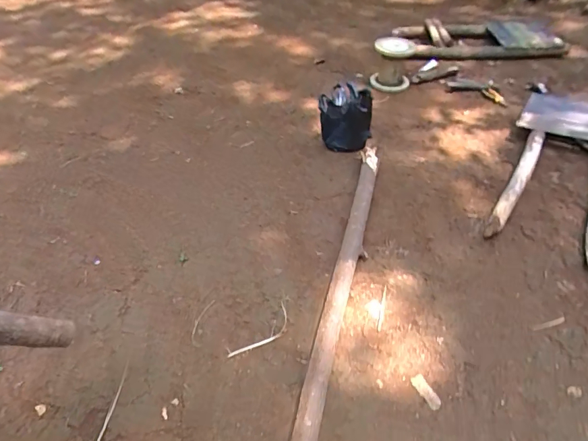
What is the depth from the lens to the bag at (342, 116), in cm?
164.3
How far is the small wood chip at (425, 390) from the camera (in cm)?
95.9
